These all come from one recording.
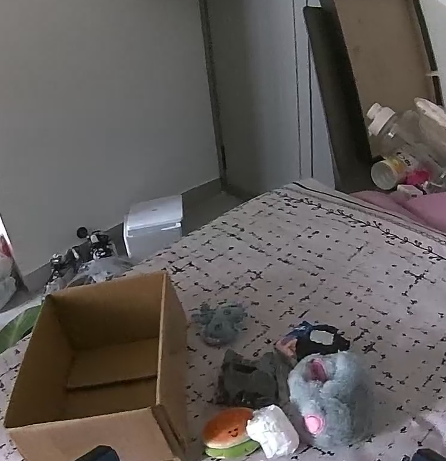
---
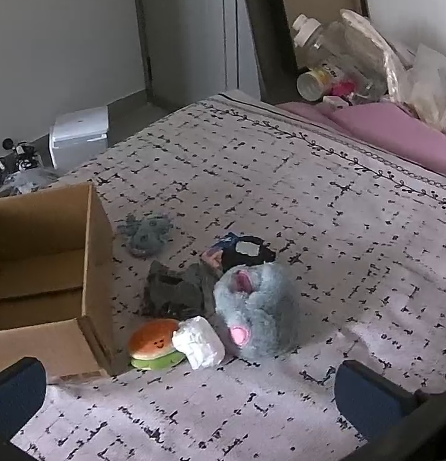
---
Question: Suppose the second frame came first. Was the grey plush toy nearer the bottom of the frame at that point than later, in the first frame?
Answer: No.

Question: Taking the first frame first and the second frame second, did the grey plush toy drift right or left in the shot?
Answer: Left.

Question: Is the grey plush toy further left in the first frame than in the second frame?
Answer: No.

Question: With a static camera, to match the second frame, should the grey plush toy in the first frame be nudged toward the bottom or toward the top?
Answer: Toward the top.

